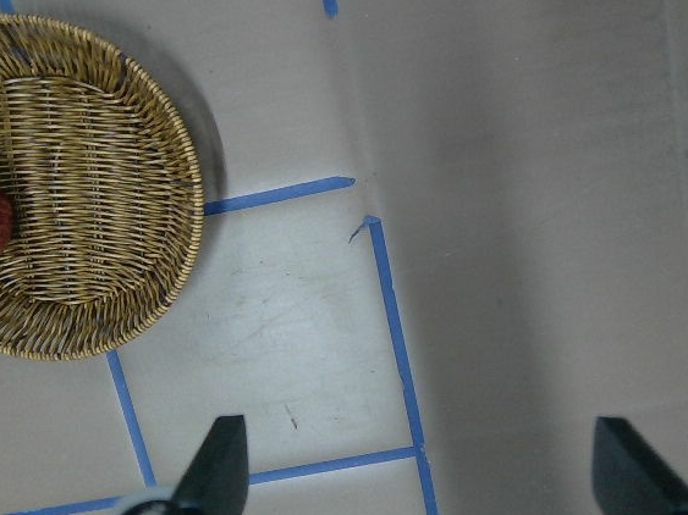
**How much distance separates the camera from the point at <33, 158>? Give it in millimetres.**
448 millimetres or so.

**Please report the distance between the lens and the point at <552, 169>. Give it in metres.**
Maybe 0.430 metres.

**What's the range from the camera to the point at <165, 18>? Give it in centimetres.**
Looks like 42.2 centimetres.

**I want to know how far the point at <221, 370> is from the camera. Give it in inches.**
Roughly 19.2 inches from the viewpoint.

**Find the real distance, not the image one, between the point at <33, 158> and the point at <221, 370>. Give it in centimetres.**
approx 22.3 centimetres

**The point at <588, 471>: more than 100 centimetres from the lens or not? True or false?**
false

